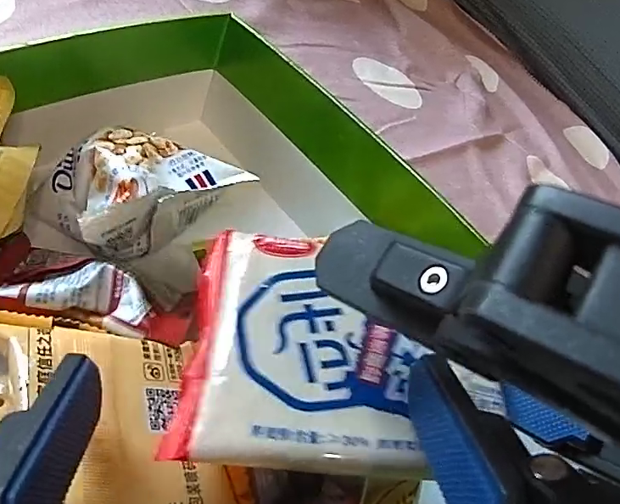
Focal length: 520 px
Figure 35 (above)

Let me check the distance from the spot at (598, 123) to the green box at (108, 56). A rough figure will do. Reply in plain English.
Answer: Measured point to point, the spot at (598, 123) and the green box at (108, 56) are 63 centimeters apart.
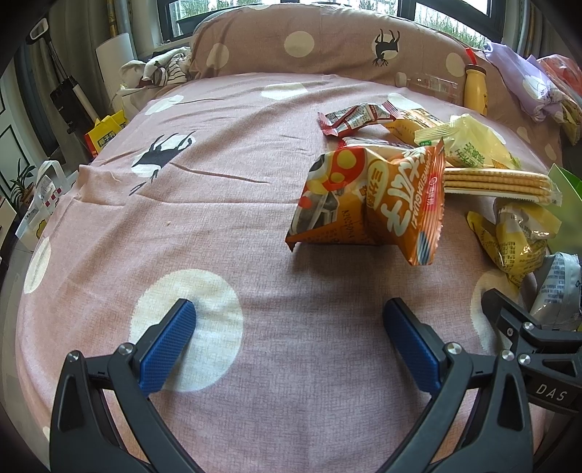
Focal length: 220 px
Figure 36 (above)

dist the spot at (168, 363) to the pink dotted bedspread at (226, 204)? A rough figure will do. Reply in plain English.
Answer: Between the spot at (168, 363) and the pink dotted bedspread at (226, 204), the distance is 11 centimeters.
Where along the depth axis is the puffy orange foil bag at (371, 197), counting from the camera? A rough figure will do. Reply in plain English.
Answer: The distance between the lens and the puffy orange foil bag at (371, 197) is 10 centimeters.
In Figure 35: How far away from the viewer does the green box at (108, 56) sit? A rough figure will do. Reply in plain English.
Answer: The scene depth at the green box at (108, 56) is 22 centimeters.
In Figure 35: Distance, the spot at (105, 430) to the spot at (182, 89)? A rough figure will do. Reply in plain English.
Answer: Taking depth into account, the spot at (105, 430) and the spot at (182, 89) are 20 centimeters apart.
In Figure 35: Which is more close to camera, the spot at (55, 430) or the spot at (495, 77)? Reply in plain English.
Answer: Between the spot at (55, 430) and the spot at (495, 77), the lens is nearest to the spot at (55, 430).
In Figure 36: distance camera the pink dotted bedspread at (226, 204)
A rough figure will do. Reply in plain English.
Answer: The z-distance from the camera to the pink dotted bedspread at (226, 204) is 15 centimeters.
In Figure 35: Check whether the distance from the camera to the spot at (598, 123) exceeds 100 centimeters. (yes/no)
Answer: no
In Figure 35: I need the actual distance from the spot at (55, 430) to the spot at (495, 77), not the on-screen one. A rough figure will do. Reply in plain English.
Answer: distance from the spot at (55, 430) to the spot at (495, 77) is roughly 61 centimeters
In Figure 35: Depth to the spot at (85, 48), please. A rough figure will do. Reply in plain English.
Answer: The spot at (85, 48) appears at a camera distance of 20 centimeters.
